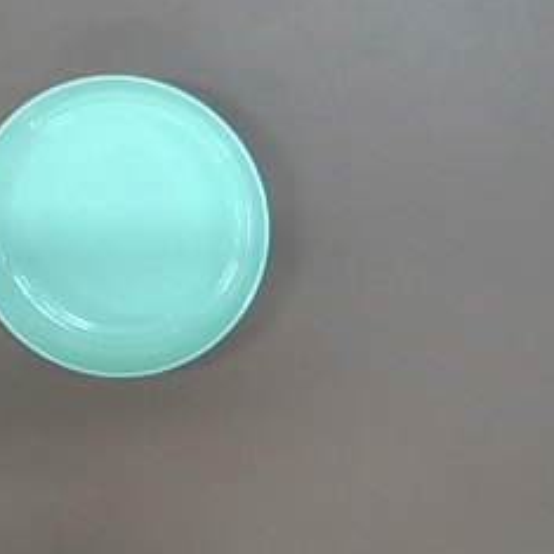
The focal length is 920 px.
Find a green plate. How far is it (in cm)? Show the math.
Location: (114, 203)
Edges: (116, 76), (116, 376)
Apparent span = 376 − 76 = 300 px
Actual span ≈ 19.8 cm
Distance from the camera = focal length × actual span ÷ apparent span = 920 × 19.8 ÷ 300 = 60.7 cm
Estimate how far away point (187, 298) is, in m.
0.62
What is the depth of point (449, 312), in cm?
62.4
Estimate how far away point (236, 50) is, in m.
0.60
